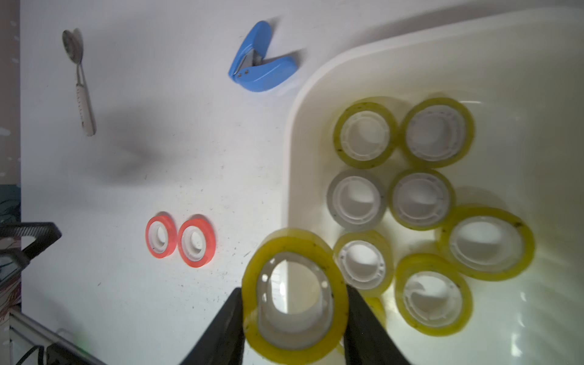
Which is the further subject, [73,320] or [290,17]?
[73,320]

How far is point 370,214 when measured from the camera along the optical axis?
0.16 m

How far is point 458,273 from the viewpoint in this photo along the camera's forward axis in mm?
140

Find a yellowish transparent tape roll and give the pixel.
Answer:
(295,252)

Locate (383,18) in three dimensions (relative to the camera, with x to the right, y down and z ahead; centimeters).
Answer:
(7.7, -12.8, 17.3)

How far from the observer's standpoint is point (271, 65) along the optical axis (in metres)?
0.18

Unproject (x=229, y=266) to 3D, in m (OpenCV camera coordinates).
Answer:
(-0.071, 0.091, 0.233)

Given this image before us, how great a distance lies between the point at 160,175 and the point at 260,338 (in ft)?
0.87

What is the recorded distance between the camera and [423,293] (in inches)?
6.17

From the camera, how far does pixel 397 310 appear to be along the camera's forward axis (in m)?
0.17

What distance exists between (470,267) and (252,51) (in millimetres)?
240

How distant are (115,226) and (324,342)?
368 mm

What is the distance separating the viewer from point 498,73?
12.8cm

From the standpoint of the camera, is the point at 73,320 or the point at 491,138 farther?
the point at 73,320

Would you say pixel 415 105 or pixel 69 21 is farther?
pixel 69 21

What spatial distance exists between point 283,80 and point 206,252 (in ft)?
0.64

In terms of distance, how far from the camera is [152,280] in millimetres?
281

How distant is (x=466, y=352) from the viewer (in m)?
0.15

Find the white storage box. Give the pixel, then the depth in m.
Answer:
(293, 133), 0.134 m
